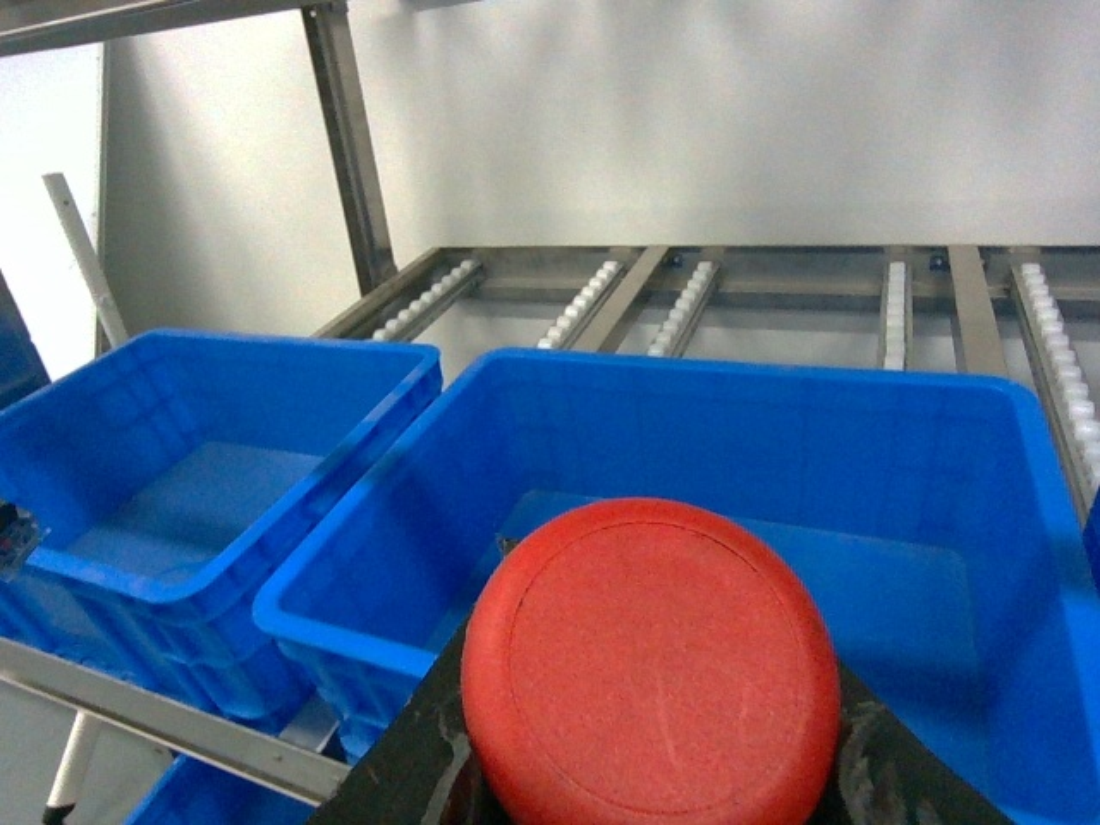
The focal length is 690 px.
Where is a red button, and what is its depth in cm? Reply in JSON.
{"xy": [650, 683], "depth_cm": 6.5}
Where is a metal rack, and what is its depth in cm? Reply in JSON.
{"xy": [597, 287], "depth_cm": 115.0}
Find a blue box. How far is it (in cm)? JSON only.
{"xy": [181, 463], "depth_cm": 84.8}
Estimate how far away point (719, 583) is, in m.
0.070
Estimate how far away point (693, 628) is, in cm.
6.8
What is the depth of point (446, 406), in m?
0.557
